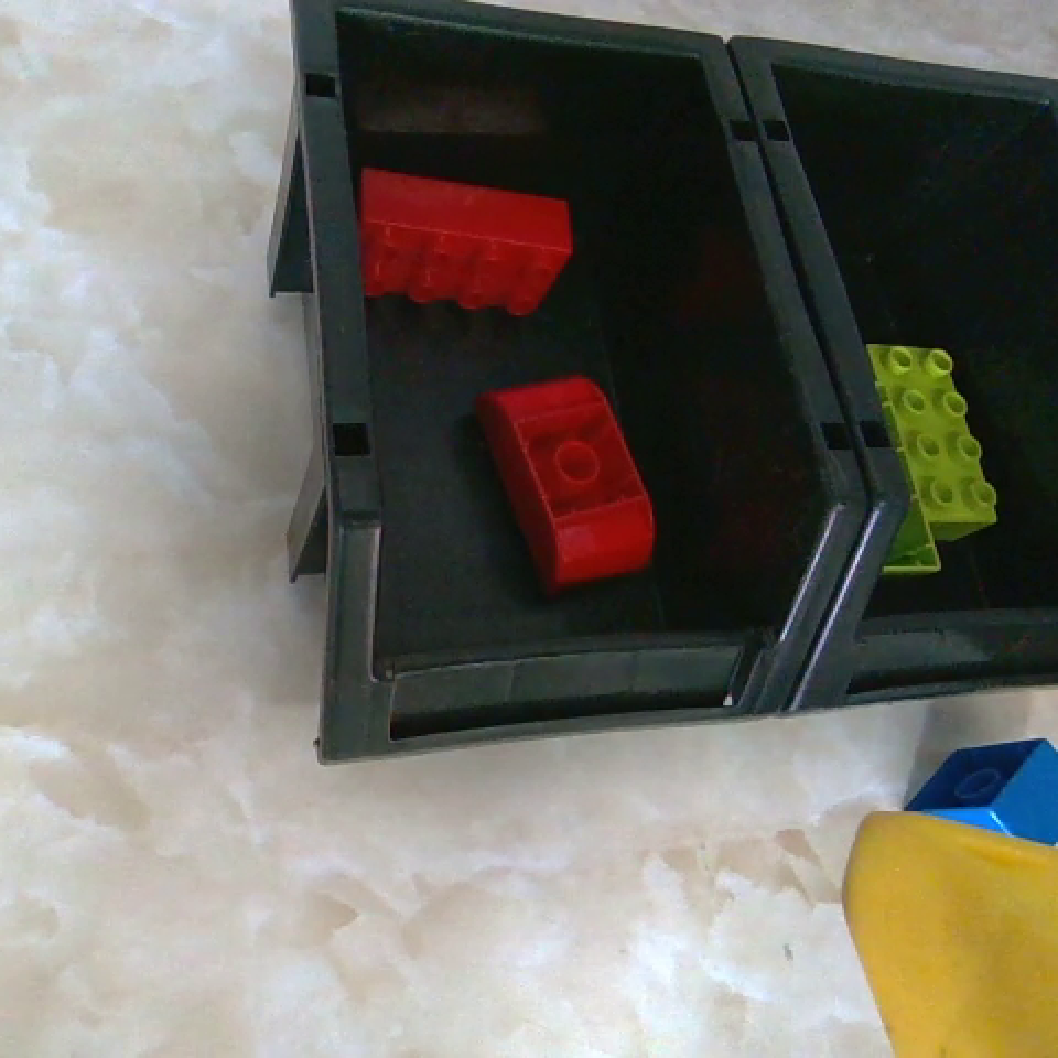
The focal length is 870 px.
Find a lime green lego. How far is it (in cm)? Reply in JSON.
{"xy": [924, 408], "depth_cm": 27.8}
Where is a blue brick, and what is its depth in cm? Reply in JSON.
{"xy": [1012, 787], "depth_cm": 23.1}
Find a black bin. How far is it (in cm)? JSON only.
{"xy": [675, 307], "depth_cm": 24.9}
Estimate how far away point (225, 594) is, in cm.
23.2
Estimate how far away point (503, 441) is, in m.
0.25
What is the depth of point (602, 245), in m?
0.29
